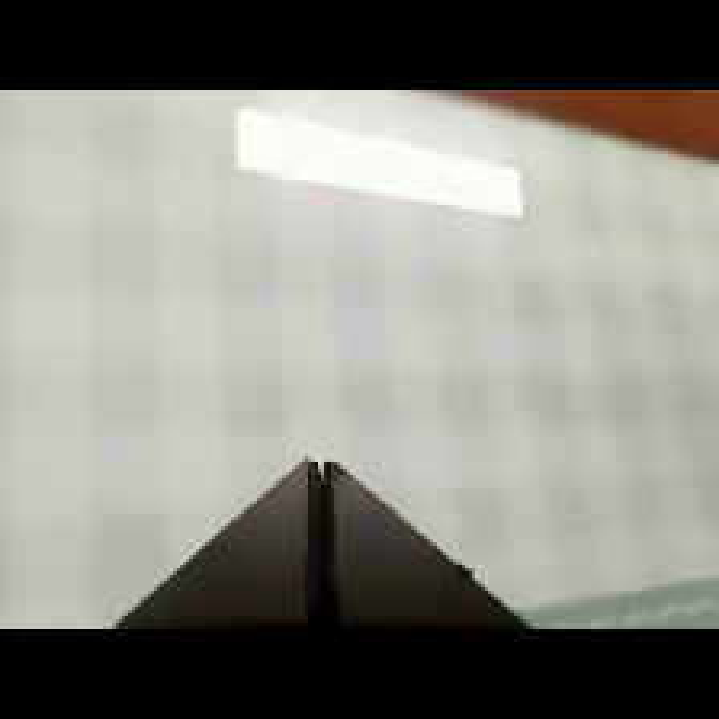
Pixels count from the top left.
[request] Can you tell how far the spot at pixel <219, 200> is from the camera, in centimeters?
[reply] 47.7
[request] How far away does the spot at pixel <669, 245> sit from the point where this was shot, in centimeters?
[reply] 67.1
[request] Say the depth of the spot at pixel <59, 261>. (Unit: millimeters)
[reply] 421
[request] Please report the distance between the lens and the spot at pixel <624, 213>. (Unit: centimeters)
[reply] 65.7
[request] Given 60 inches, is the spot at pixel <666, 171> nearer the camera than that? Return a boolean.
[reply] True
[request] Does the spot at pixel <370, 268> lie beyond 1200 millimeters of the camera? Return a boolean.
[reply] False
